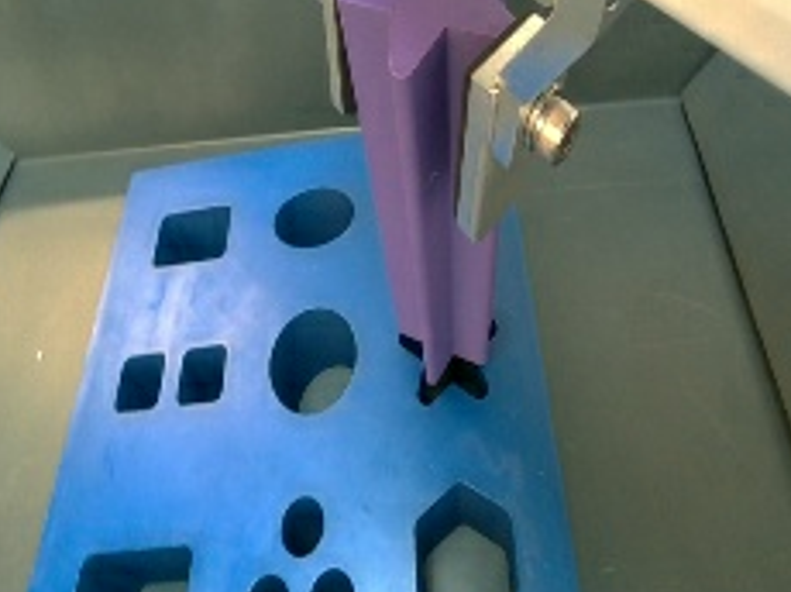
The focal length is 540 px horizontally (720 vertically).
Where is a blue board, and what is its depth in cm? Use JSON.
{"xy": [252, 438], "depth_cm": 24.6}
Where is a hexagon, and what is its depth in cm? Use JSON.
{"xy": [466, 548], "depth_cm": 25.8}
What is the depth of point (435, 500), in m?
0.224
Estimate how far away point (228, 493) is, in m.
0.236
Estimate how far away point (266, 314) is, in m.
0.275
